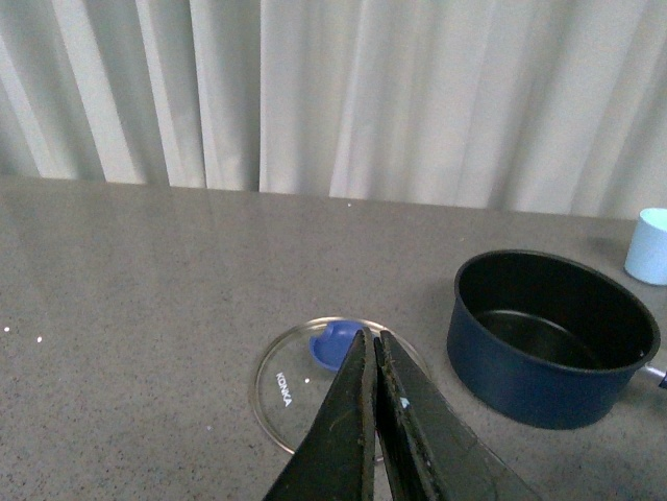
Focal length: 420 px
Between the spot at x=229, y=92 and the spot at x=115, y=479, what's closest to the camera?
The spot at x=115, y=479.

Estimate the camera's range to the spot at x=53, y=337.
About 0.441m.

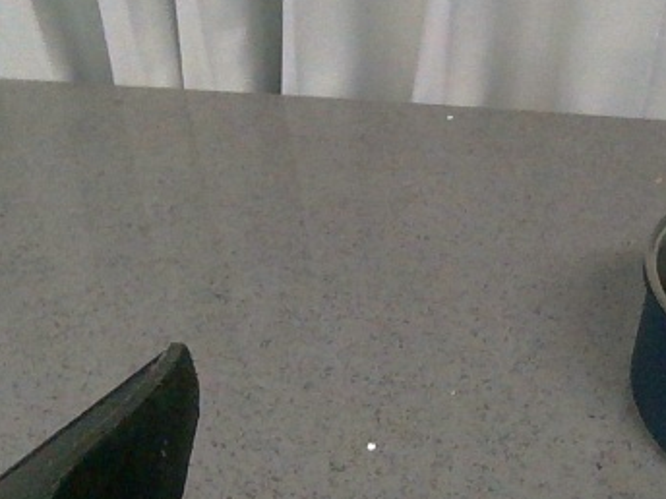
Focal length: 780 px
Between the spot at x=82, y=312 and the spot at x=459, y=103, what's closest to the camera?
The spot at x=82, y=312.

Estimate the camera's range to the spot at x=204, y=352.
About 0.466m.

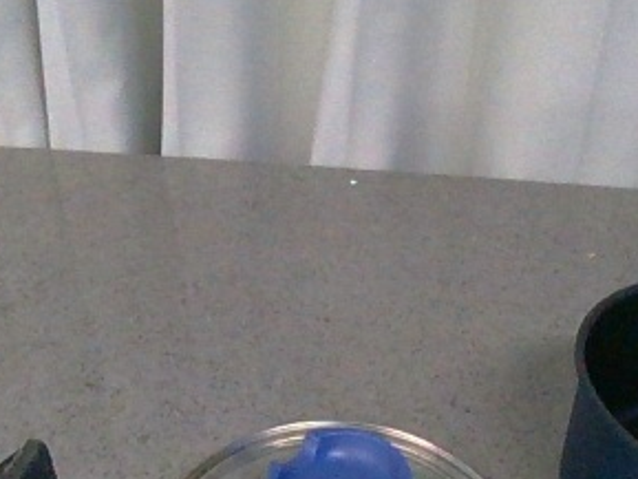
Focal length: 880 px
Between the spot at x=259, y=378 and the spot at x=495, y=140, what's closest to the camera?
The spot at x=259, y=378.

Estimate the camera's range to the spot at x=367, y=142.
About 0.744m.

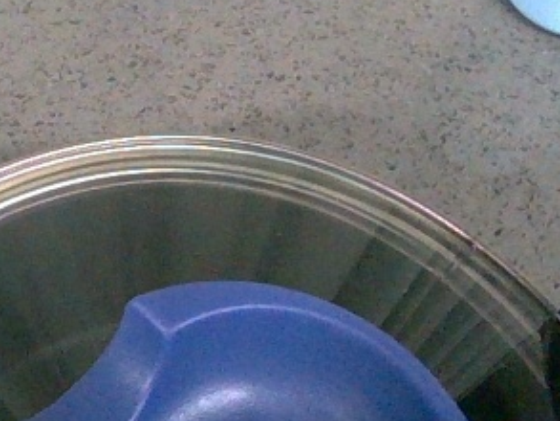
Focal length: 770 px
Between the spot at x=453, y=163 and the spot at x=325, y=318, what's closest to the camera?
The spot at x=325, y=318.

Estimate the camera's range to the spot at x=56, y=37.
About 0.283m.

